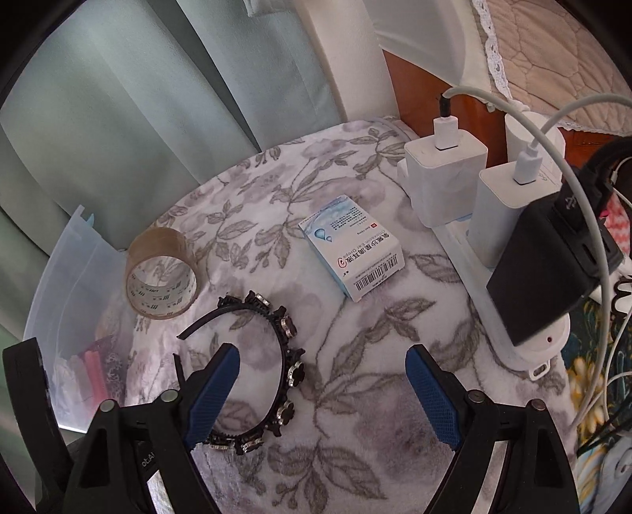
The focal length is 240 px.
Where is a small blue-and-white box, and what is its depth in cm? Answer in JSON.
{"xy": [352, 245], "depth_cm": 15.9}
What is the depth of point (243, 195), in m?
0.299
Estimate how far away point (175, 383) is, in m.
0.194
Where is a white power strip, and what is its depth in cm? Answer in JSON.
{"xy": [474, 261], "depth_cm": 12.3}
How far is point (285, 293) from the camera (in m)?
0.194
